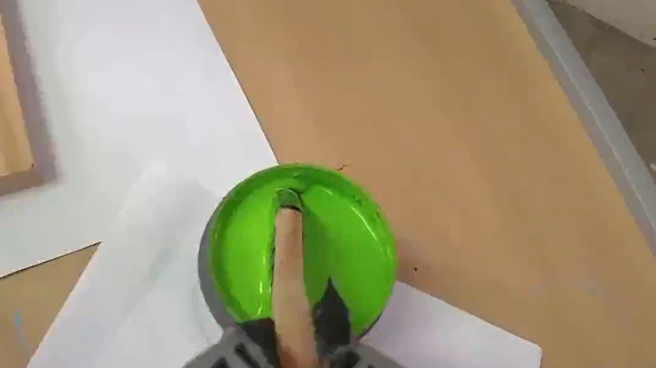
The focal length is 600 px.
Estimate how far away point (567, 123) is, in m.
0.353
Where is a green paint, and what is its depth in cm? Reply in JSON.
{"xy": [349, 248], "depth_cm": 21.7}
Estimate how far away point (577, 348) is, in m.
0.292
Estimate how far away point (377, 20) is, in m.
0.362
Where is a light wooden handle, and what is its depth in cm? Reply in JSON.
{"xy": [289, 294], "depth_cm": 13.0}
